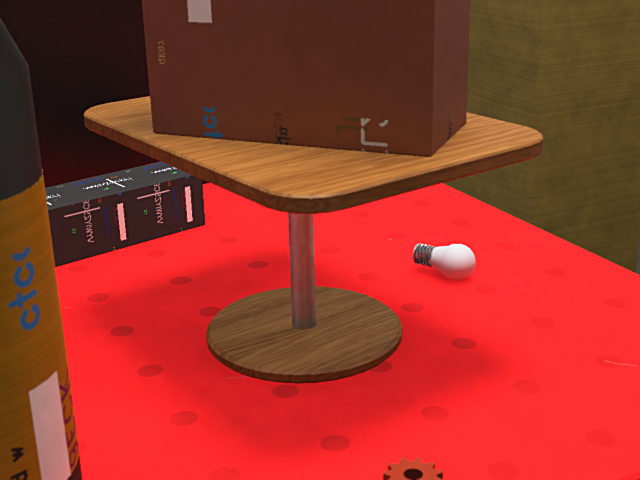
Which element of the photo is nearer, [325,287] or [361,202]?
[361,202]

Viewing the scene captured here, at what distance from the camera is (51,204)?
0.637m

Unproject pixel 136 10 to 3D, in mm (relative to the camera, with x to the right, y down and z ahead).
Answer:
(-139, -173, 723)

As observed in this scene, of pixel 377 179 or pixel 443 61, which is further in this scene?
pixel 443 61

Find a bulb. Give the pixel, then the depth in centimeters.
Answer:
(446, 259), 59.8 centimeters

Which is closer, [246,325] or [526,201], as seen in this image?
[246,325]

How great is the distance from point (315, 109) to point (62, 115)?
365 millimetres

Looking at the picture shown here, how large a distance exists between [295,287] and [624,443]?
7.39 inches

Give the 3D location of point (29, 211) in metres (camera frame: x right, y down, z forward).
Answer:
(-0.094, -0.009, 0.310)

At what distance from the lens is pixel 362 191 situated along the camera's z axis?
38.8 centimetres

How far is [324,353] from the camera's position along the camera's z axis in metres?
0.502

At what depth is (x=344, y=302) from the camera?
22.11 inches

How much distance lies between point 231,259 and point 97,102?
192 mm

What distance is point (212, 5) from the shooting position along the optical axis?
1.442 ft

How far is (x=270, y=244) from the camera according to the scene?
0.675 meters

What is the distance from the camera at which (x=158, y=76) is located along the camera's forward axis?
0.463 m

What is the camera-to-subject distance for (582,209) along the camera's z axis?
2339 mm

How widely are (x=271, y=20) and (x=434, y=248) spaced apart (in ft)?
0.751
